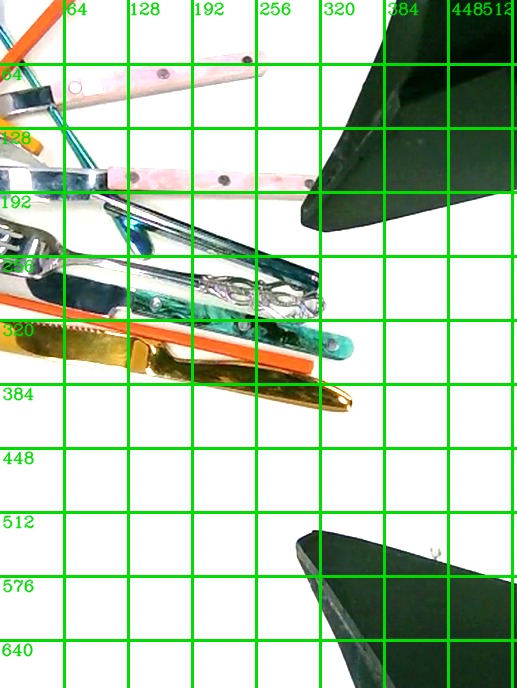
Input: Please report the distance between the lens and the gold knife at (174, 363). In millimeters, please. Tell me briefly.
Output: 269 mm from the camera.
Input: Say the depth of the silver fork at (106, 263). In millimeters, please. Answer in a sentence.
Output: That's 271 mm.
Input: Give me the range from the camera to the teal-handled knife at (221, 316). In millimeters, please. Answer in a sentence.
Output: Its depth is about 271 mm.
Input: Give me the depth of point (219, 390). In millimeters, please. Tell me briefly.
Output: Close to 272 mm.
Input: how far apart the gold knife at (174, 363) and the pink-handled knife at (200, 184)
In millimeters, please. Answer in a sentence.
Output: I'd say 92 mm.
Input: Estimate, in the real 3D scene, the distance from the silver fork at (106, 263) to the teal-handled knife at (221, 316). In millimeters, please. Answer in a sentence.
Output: It comes to 64 mm.
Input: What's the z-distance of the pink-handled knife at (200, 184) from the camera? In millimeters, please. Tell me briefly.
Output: Somewhere near 272 mm.
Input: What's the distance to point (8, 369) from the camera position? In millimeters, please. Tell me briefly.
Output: 262 mm from the camera.
